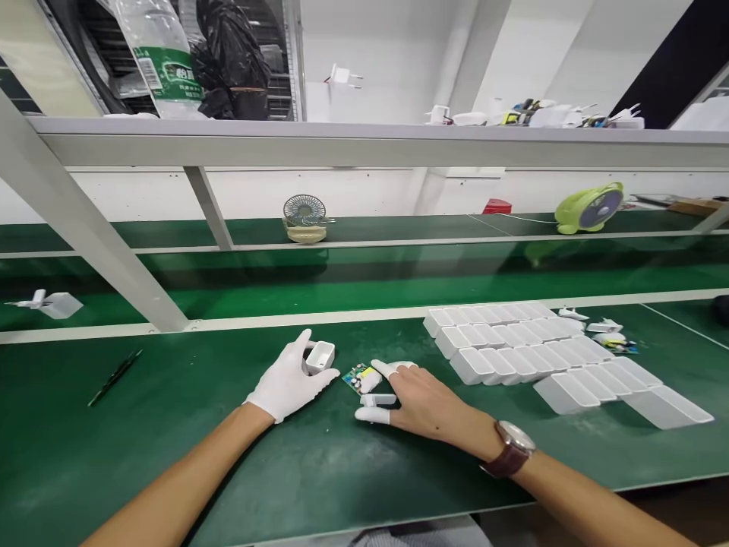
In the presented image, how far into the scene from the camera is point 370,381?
393 millimetres

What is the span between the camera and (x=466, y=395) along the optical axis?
1.374ft

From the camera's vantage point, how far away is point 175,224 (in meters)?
1.332

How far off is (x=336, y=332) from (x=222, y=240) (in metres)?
0.605

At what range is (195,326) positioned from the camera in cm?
48.0

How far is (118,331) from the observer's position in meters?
0.458

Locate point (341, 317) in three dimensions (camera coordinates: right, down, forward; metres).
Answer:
(-0.047, 0.113, 0.457)

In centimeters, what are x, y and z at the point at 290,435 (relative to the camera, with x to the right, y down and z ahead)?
(-10.5, 30.3, 32.2)

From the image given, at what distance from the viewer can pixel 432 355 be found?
0.479 m

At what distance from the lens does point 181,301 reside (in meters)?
0.558

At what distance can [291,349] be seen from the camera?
372 millimetres

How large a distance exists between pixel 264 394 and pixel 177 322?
30.4 cm

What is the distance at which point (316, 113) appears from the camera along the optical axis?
6.358ft

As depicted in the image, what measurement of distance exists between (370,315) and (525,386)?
30.8 cm

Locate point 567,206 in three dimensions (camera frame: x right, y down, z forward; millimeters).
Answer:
(890, -395, 1174)
